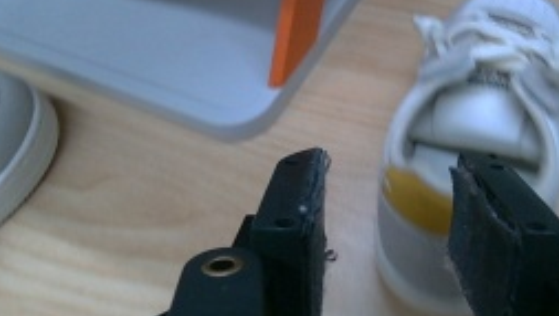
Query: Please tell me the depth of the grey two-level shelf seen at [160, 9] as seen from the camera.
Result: 29.1 centimetres
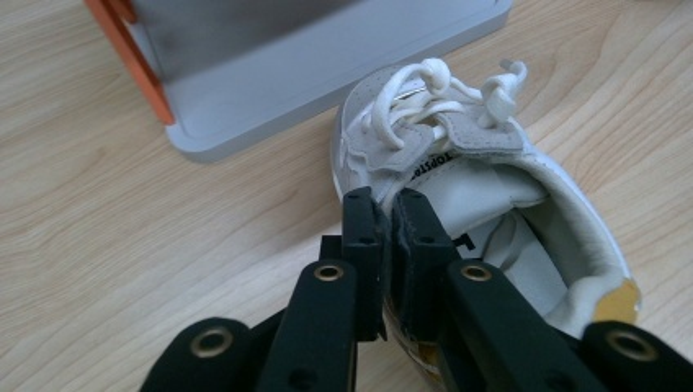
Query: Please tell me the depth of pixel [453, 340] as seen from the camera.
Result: 7.3 centimetres
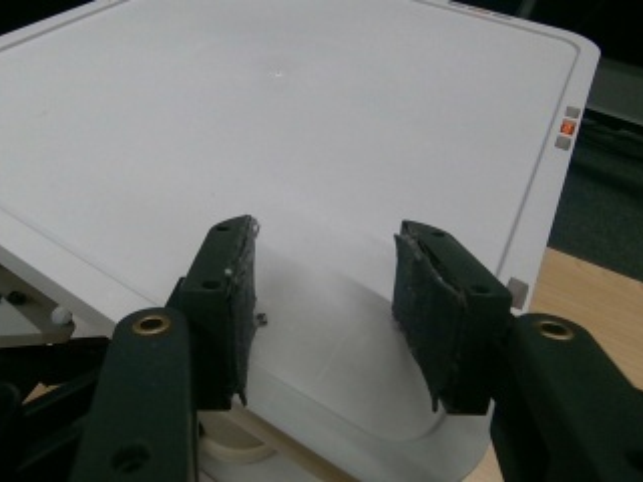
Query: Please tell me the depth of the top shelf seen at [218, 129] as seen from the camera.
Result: 16.2 centimetres
